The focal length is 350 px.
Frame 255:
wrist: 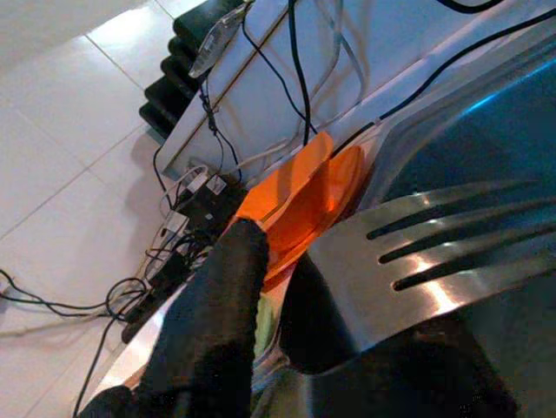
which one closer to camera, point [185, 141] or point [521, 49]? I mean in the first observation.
Point [521, 49] is nearer.
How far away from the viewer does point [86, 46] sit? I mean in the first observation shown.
907 mm.
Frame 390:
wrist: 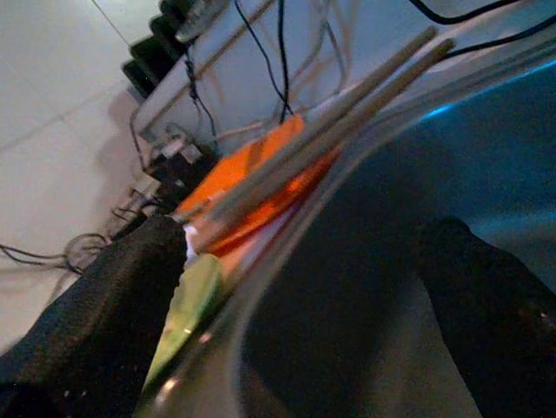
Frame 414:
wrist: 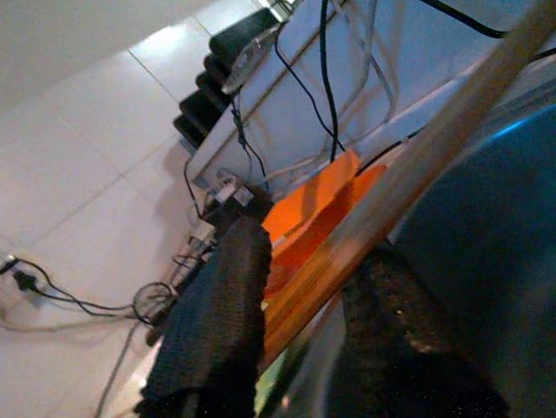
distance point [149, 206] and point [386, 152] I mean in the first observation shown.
About 662 mm, straight-line.
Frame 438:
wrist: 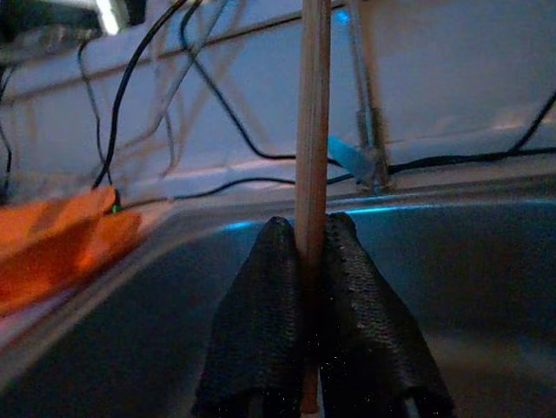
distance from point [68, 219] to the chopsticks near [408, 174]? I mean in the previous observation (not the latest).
The distance is about 868 mm.
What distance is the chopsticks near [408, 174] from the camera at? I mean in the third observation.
Approximately 84 mm.
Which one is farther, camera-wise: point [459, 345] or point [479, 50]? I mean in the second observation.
Point [479, 50], by depth.
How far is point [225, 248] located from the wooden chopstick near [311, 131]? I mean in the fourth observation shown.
Approximately 328 mm.
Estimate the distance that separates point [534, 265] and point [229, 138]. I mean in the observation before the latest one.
Looks like 563 mm.
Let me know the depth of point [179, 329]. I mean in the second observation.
Roughly 278 mm from the viewpoint.
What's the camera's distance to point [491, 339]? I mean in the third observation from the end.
Approximately 68 mm.
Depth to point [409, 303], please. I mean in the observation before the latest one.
About 65 mm from the camera.
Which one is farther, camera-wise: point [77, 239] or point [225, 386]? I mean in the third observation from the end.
That would be point [77, 239].
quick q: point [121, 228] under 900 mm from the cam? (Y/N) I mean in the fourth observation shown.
Y
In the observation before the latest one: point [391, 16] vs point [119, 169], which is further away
Point [119, 169], by depth.
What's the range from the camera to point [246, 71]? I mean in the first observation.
542 mm.
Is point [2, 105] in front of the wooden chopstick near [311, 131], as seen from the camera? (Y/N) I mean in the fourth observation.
N
